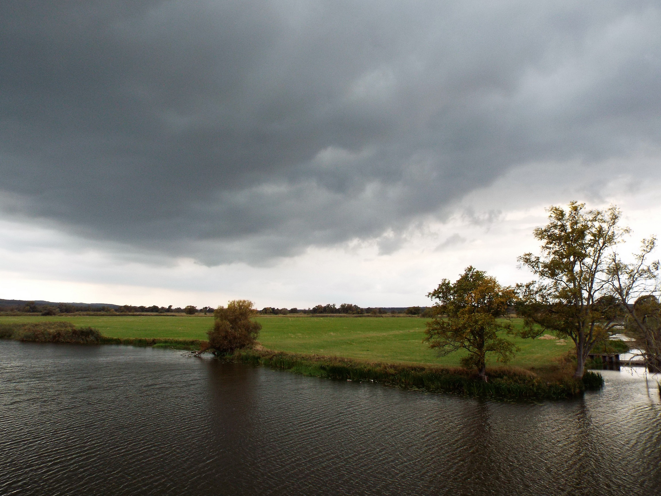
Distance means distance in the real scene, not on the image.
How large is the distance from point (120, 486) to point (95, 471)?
2.69 m

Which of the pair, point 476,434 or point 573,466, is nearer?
point 573,466

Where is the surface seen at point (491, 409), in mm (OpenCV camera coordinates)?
(13964, 14004, 31078)

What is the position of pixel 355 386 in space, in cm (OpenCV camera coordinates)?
(281, 1557, 4028)

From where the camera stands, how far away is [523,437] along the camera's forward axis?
79.4 ft

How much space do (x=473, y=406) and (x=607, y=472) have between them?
42.2 feet

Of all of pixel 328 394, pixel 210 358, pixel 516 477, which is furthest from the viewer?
pixel 210 358

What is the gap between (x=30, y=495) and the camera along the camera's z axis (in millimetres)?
16000

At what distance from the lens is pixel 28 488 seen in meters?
16.6

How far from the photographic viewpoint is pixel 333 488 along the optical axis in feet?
56.7

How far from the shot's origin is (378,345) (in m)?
69.8

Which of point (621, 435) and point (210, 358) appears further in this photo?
point (210, 358)

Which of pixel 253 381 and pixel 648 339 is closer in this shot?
pixel 648 339

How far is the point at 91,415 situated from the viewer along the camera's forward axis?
91.1 ft

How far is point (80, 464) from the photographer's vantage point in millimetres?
19250

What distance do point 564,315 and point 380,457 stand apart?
95.2 ft

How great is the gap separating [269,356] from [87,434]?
3390cm

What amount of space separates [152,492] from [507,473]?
58.6 feet

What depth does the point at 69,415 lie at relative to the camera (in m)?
27.8

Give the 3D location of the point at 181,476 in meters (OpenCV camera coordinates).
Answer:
(-7.57, 11.58, 18.19)

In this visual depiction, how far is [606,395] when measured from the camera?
122ft

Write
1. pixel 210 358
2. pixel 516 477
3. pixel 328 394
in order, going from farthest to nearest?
pixel 210 358 > pixel 328 394 > pixel 516 477

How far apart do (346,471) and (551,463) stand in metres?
11.6
